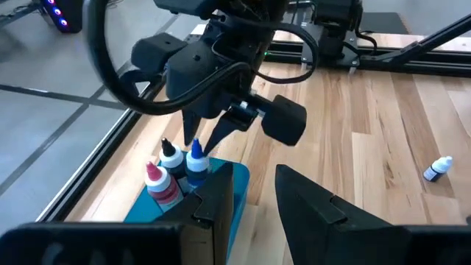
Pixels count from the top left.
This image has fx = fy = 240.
What's the remaining forward stroke to the red cap in cm? Format: JSON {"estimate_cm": 13.7}
Fingertips: closer than 10 centimetres to the teal box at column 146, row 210? Format: JSON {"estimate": false}
For the next grasp on the red cap, shift left or shift right? Format: JSON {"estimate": "left"}
